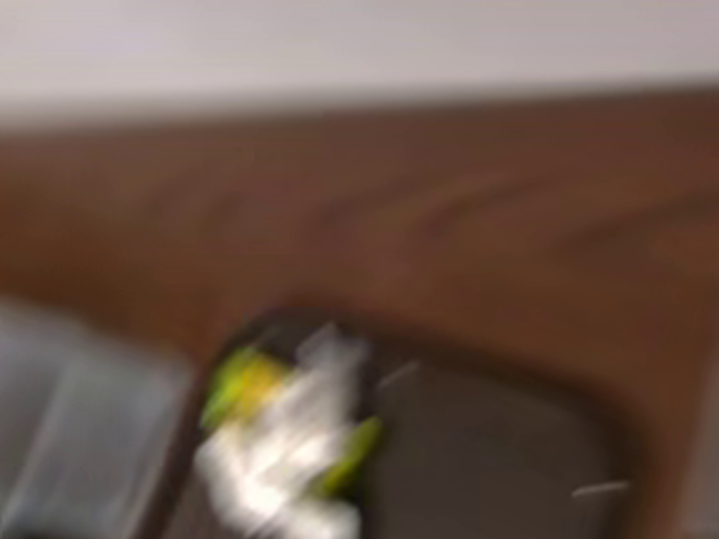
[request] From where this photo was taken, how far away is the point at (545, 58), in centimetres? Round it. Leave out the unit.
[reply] 50
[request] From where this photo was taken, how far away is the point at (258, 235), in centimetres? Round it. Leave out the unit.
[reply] 62
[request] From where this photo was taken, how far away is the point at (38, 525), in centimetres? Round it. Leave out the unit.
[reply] 62
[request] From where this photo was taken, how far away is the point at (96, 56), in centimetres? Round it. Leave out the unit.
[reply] 72
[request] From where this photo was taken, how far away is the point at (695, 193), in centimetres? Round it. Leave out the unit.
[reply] 45
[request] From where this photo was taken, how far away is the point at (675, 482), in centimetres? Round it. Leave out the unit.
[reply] 40
